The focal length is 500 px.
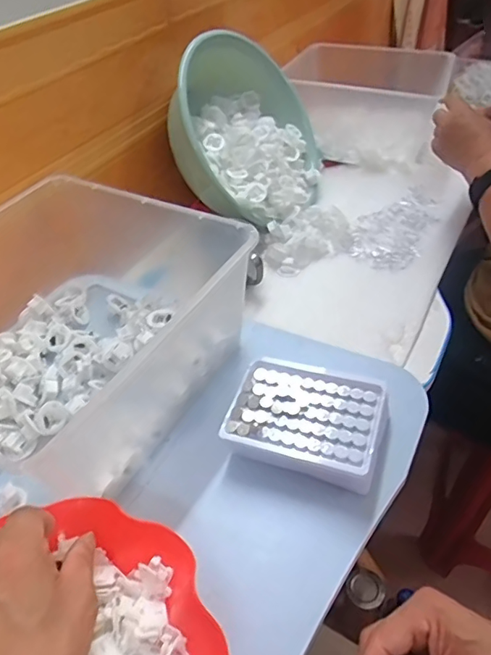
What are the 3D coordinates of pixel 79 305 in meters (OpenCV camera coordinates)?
(-0.205, -0.027, 0.614)

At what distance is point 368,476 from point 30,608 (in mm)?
253

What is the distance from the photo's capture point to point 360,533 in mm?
408

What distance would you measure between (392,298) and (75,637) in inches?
20.72

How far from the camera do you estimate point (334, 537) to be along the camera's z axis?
412mm

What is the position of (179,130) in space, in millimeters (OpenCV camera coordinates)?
(-91, -272, 686)

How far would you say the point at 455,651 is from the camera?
31.9cm

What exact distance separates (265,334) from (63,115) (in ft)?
1.297

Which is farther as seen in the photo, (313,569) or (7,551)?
(313,569)

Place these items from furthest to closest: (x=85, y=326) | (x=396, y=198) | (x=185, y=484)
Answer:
(x=396, y=198) → (x=85, y=326) → (x=185, y=484)

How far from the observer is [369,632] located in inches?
13.91

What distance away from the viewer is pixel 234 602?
1.327 feet

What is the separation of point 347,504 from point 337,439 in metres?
0.054

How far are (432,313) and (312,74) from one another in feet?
2.261

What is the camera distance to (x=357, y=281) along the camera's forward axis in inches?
27.05

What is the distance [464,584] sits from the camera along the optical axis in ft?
3.212

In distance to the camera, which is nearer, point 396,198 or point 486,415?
point 486,415

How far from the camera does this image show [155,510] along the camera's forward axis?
0.449m

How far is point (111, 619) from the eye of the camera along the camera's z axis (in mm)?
328

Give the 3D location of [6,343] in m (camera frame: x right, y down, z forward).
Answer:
(-0.271, 0.018, 0.562)

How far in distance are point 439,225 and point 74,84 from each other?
559mm

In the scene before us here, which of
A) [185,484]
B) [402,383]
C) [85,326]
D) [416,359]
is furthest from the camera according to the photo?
[416,359]
